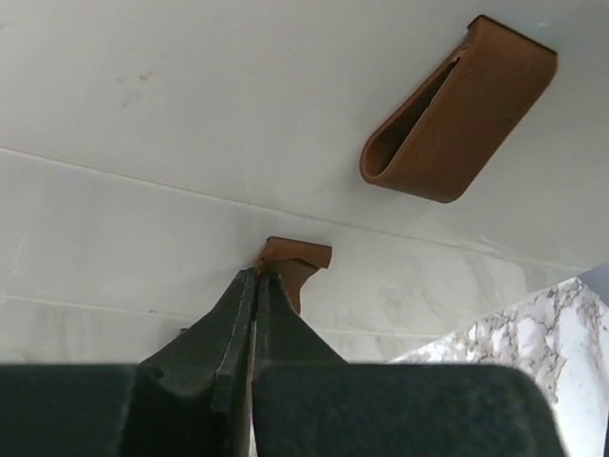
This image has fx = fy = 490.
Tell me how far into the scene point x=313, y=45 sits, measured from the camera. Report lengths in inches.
3.1 in.
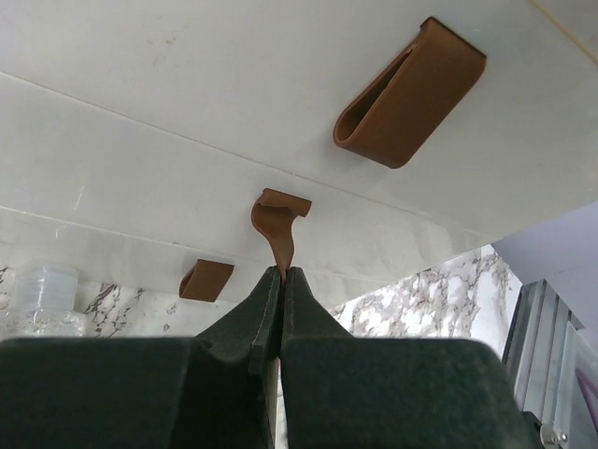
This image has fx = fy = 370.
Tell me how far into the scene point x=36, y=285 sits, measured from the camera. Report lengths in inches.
7.0 in.
